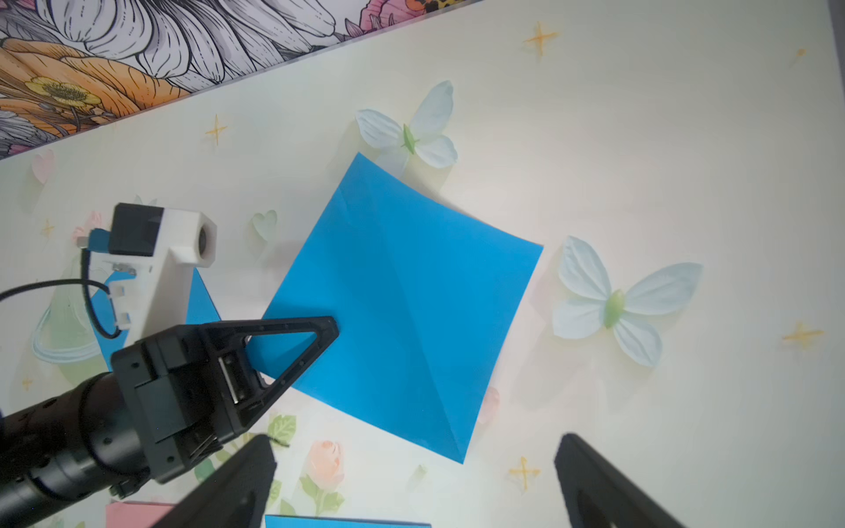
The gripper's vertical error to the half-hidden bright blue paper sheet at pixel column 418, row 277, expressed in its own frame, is 3.0 centimeters down.
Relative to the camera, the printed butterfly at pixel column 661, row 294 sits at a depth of 25.1 centimeters.
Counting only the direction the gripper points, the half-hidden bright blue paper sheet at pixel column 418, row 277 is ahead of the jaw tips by 16.8 centimeters.
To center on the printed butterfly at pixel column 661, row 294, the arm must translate right.
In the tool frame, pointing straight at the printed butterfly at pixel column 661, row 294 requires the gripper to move down.
